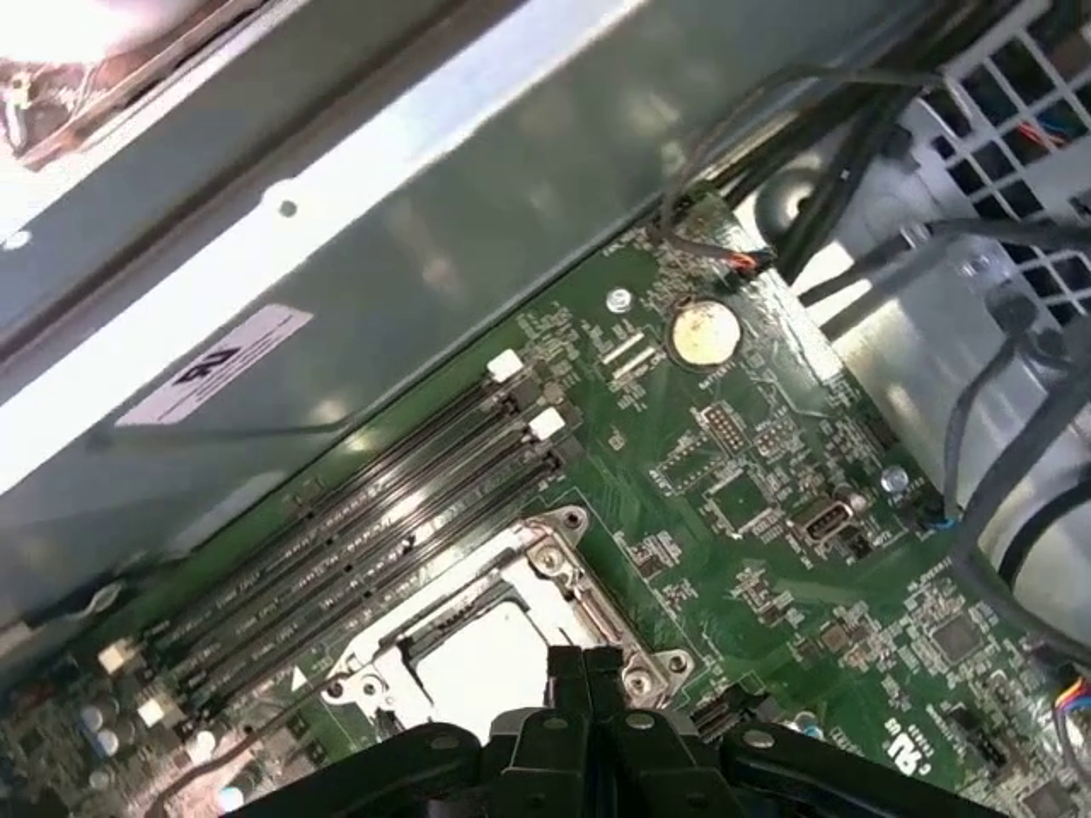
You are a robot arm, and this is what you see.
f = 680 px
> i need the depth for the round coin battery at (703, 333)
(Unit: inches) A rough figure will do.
8
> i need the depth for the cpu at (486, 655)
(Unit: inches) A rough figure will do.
8
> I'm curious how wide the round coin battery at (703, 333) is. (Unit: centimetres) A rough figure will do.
2
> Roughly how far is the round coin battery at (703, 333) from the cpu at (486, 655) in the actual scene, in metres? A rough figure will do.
0.12
